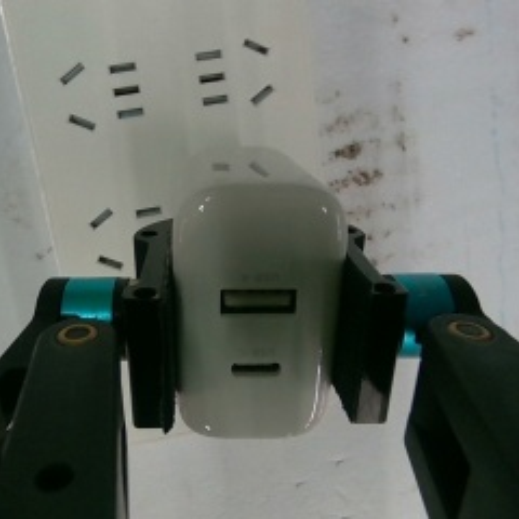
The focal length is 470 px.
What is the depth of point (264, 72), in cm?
13.8
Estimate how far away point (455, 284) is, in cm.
8.9
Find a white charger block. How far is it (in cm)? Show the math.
Pixel: (260, 234)
Endpoints: (178, 291), (340, 291)
Apparent size = 340 − 178 = 162 px
Actual size ≈ 3.1 cm
Depth = focal length × actual size ÷ apparent size = 470 × 3.1 ÷ 162 = 9.0 cm
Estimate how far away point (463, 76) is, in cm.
17.4
